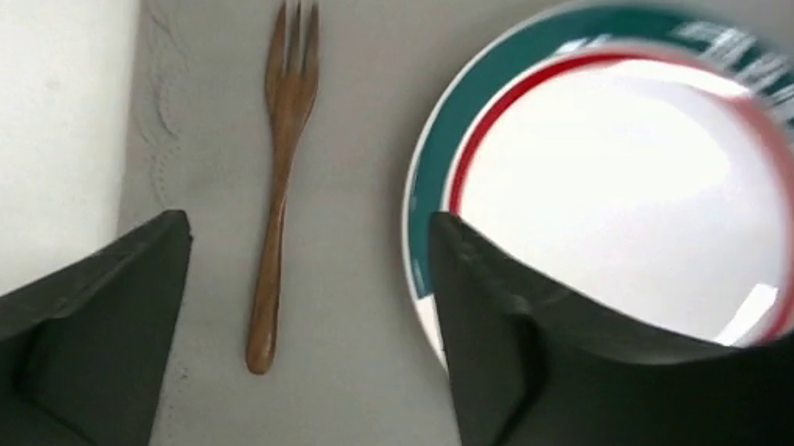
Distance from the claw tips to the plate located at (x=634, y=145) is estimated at 0.20 m.
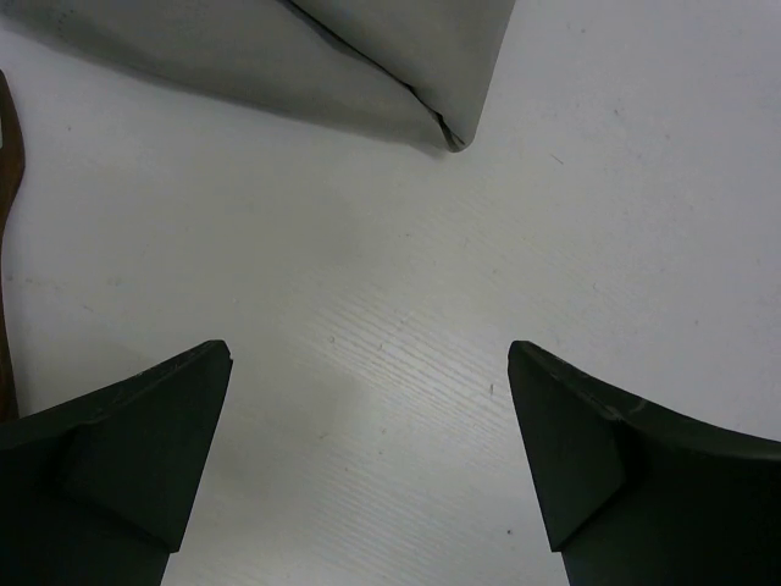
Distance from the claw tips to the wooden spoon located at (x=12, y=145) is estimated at 0.18 m.
